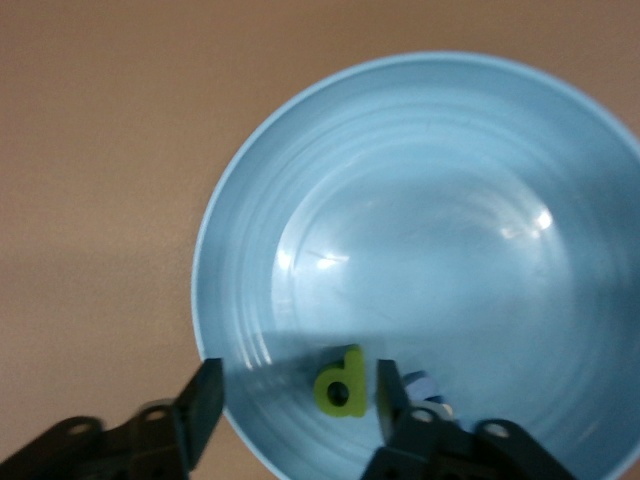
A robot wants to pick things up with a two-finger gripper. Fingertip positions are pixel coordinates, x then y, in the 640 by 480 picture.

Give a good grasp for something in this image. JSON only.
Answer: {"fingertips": [[302, 376], [384, 389]]}

